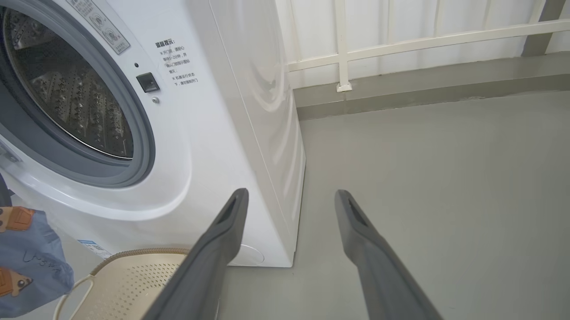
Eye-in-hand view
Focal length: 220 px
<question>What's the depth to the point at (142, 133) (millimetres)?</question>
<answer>281 mm</answer>
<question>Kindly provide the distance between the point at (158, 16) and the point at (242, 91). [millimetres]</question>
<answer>103 mm</answer>
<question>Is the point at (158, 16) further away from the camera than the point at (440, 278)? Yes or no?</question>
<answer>No</answer>
